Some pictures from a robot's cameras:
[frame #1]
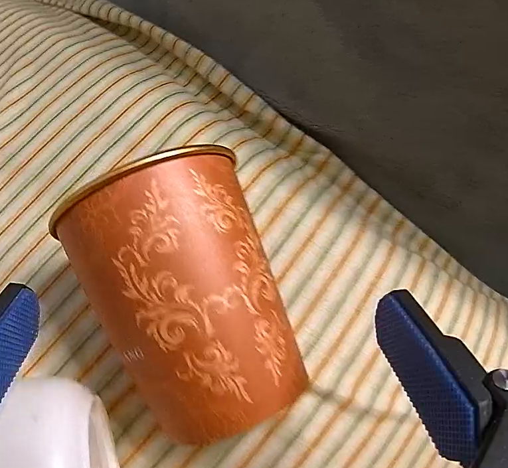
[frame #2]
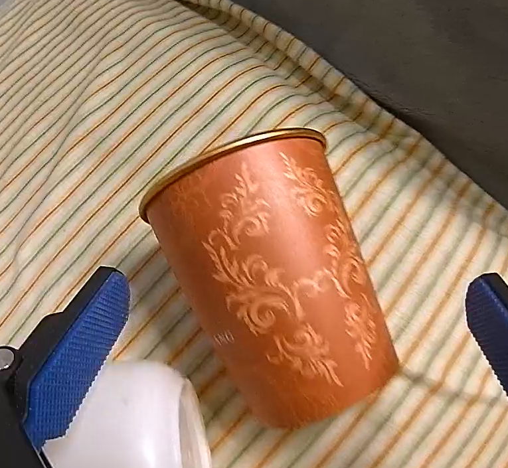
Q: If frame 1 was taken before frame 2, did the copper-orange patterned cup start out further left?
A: yes
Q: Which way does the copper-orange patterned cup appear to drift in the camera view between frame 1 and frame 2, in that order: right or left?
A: right
